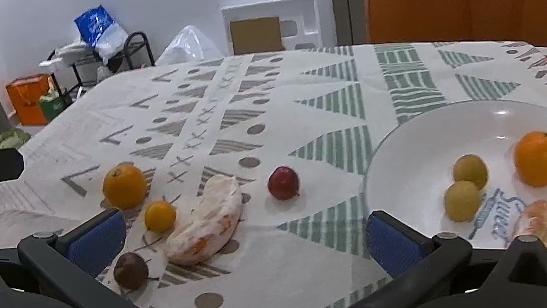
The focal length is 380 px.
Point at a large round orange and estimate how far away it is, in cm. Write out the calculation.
Pixel: (125, 185)
Edges: (125, 162), (125, 210)
Apparent size = 210 - 162 = 48 px
Real size ≈ 4.1 cm
Depth = focal length × real size / apparent size = 380 × 4.1 / 48 = 32.5 cm
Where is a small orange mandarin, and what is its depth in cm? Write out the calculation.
Pixel: (160, 216)
Edges: (144, 223), (175, 208)
Apparent size = √((175 - 144)² + (223 - 208)²) = 34 px
Real size ≈ 2.6 cm
Depth = focal length × real size / apparent size = 380 × 2.6 / 34 = 29.1 cm
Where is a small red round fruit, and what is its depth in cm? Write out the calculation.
Pixel: (283, 183)
Edges: (283, 166), (283, 201)
Apparent size = 201 - 166 = 35 px
Real size ≈ 2.7 cm
Depth = focal length × real size / apparent size = 380 × 2.7 / 35 = 29.3 cm
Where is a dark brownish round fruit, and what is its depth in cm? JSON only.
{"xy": [131, 271], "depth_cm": 22.6}
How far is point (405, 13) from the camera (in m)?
0.64
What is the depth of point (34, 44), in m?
2.18
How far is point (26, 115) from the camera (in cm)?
236.7
